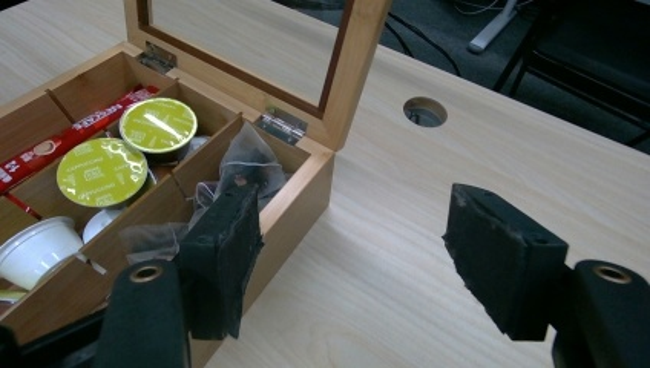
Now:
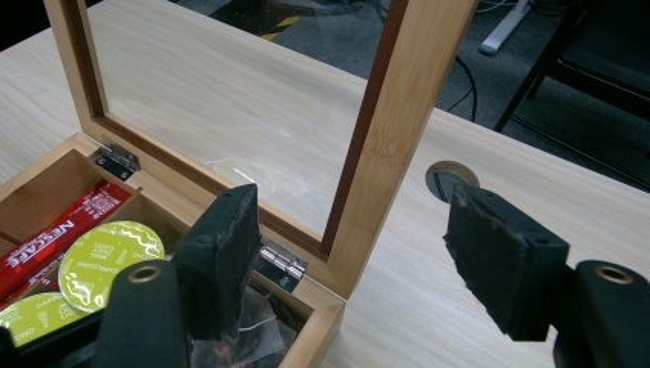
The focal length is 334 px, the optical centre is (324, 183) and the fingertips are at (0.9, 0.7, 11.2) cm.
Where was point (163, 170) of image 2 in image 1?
[196, 64]
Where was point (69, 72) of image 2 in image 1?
out of view
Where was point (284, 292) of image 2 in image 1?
[288, 146]
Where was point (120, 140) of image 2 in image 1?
[161, 43]
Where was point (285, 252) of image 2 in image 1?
[291, 117]
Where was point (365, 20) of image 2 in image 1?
out of view
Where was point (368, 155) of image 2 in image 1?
[354, 18]
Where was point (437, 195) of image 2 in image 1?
[413, 121]
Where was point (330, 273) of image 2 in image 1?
[324, 128]
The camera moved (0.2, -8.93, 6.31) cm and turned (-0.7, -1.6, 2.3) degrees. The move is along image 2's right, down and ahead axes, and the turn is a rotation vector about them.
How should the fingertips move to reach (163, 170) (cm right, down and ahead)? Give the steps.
Match in image 1: (196, 64)
Lens distortion: small
Without the rotation = (196, 64) rotated by (0.7, 1.6, -2.3) degrees = (201, 66)
Disparity in y = 66 − 170 = -104 px
Pixels from centre = 66 − 183 = -117 px
Depth = (focal length × move down − pixels from centre × move ahead) ÷ disparity = (334 × (-8.93) − (-117) × 6.31) ÷ (-104) = (-2982.62 − (-738.27)) ÷ (-104) = -2244.35 ÷ (-104) = 21.6 cm
Right of the camera = (x − centre x) × depth ÷ focal length = (163 − 324) × 21.6 ÷ 334 = -10.4 cm
Down from the camera = (y − centre y) × depth ÷ focal length = (170 − 183) × 21.6 ÷ 334 = -0.8 cm
From the fingertips = (right, down, depth) − fingertips = (-10.4, -0.8, 21.6) − (0.9, 0.7, 11.2) = (-11.3, -1.5, 10.4) cm
Between the fingers? no
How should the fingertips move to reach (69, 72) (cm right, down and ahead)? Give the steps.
Match in image 1: out of view, so can't triangulate
Depth ≈ 21.5 cm
Right of the camera ≈ -16.6 cm
Down from the camera ≈ -7.2 cm
From the fingertips = (right, down, depth) − fingertips = (-16.6, -7.2, 21.5) − (0.9, 0.7, 11.2) = (-17.5, -7.9, 10.3) cm
Between the fingers? no
